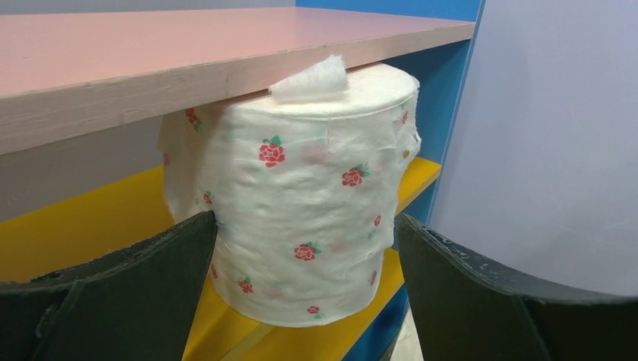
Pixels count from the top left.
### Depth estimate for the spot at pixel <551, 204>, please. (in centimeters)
50.7 cm

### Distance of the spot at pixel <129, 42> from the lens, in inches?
4.9 in

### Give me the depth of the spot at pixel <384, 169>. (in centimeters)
12.7 cm

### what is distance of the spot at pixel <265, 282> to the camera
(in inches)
5.4 in

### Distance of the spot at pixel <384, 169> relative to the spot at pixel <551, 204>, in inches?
20.2 in

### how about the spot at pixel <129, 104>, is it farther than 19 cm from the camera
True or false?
False

